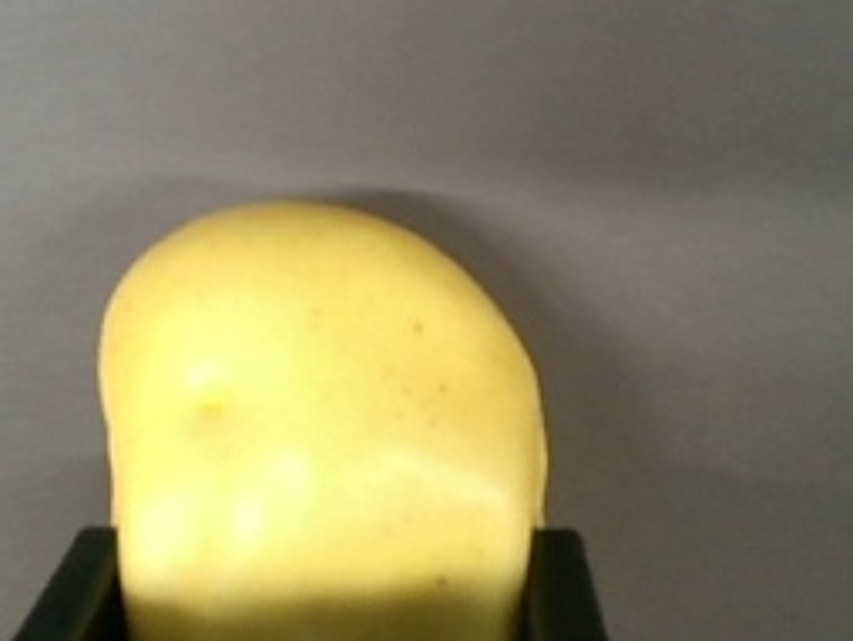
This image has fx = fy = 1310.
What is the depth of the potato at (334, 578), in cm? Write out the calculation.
True size ≈ 4.4 cm
Opposite edges: (119, 578), (525, 578)
Apparent size = 525 − 119 = 406 px
Distance from the camera = focal length × true size ÷ apparent size = 1310 × 4.4 ÷ 406 = 14.2 cm
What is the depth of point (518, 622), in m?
0.14
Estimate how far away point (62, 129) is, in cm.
16.7
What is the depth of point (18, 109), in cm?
16.7
